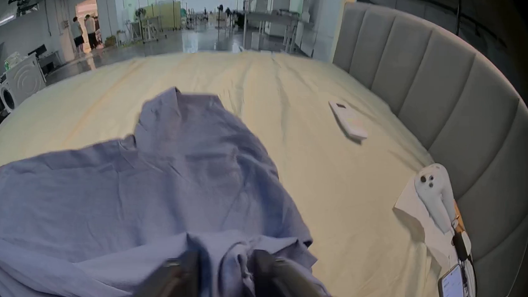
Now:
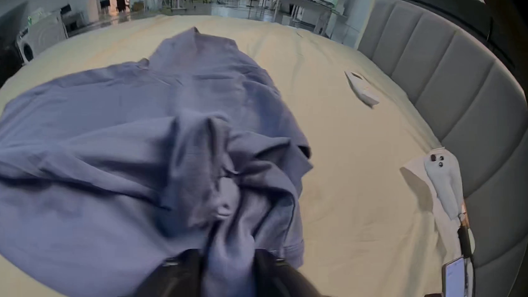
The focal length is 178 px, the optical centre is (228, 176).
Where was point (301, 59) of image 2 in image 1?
[285, 100]
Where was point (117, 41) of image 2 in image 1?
[95, 101]
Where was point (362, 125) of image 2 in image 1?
[356, 173]
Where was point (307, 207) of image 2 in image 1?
hidden
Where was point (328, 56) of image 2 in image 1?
[310, 85]
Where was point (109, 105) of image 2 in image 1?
[105, 203]
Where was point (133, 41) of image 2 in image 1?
[111, 100]
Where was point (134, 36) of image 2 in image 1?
[112, 92]
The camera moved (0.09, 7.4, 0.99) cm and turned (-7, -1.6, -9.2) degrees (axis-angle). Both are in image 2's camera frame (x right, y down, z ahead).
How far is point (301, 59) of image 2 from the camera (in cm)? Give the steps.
Match in image 1: (285, 100)
Lens distortion: too large to triangulate
Depth ~ 31.3 cm
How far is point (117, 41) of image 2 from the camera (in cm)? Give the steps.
Match in image 1: (95, 101)
Lens distortion: too large to triangulate
Depth ~ 34.5 cm
